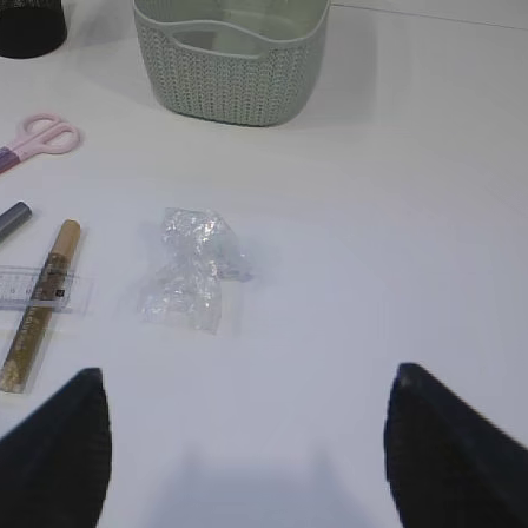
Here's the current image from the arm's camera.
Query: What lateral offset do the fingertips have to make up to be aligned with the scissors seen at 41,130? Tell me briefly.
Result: 0.161 metres to the left.
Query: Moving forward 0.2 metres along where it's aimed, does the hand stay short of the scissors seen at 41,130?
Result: yes
